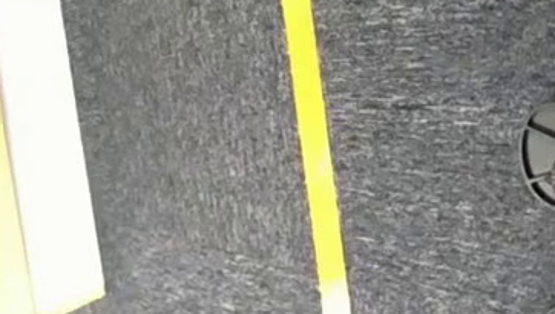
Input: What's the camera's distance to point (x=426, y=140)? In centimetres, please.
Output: Roughly 64.8cm
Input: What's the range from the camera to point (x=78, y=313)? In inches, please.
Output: Roughly 40.5in
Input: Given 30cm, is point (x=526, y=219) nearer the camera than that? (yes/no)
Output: No
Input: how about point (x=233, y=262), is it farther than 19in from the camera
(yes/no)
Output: Yes
